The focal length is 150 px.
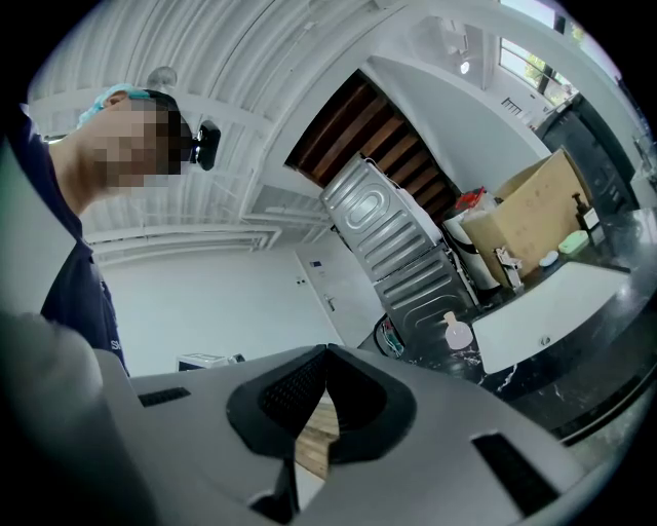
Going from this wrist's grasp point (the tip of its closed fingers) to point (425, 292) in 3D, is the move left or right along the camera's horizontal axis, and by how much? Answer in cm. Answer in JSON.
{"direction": "right", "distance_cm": 57.2}

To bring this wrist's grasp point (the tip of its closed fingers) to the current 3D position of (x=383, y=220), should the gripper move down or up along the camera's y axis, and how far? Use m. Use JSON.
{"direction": "up", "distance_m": 0.330}

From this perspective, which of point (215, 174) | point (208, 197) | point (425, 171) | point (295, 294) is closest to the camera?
point (215, 174)

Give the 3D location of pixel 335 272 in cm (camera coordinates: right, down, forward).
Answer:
(10.6, 17.9, 315.6)

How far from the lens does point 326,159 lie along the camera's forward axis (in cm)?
157.4

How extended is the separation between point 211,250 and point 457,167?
3.30 meters

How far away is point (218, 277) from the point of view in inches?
67.84

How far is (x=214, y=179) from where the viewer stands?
131.0 centimetres

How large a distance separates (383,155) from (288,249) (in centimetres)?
206.5

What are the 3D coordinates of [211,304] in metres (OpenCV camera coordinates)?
(-1.376, 0.473, 1.528)

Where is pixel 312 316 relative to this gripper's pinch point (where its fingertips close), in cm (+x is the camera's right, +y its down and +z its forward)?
(-25.9, 75.6, 219.0)

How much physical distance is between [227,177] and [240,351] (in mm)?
1934

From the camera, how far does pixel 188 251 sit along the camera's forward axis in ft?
5.06

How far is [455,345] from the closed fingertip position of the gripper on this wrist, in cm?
47.7

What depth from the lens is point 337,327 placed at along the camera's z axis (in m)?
2.48

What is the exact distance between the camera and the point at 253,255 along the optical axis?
220.8cm

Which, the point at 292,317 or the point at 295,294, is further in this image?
the point at 295,294

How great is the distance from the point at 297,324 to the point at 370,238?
1640 mm

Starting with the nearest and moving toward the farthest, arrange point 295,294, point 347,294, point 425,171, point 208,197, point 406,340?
1. point 406,340
2. point 208,197
3. point 425,171
4. point 295,294
5. point 347,294

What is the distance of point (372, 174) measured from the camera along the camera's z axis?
93.0 centimetres

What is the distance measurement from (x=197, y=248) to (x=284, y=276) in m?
1.30

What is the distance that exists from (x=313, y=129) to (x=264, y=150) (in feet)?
1.99

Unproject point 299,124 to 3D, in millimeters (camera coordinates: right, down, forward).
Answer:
(-279, -1265, 1118)

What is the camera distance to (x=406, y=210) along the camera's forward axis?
84.4 centimetres

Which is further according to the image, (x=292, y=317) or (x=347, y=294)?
(x=347, y=294)

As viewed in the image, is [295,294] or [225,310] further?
[295,294]

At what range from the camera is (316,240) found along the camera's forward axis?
10.782 feet
